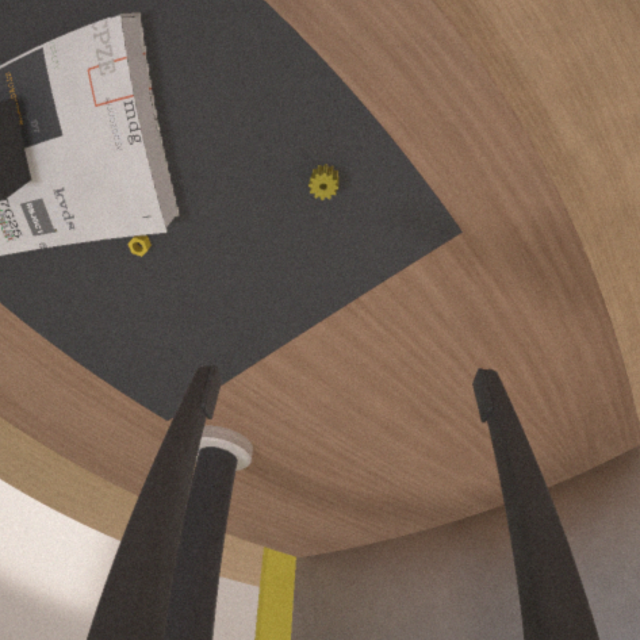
Query: How far must the end effector move forward until its tips are level with the book? Roughly is fine. Write numbers in words.
Result: one hundred fifty-seven millimetres
Query: How far in front of the tool tip does point <402, 401> sit along the tool axis, ignoring sideways offset? Roughly is fine. Write numbers in words.
Result: one hundred seventy-nine millimetres
Query: Suppose you drive the end effector forward by 120 millimetres. Would you still come up short of the nut? Yes or no?
Result: yes
Query: Is the book further left than the gripper is? Yes or no?
Result: yes
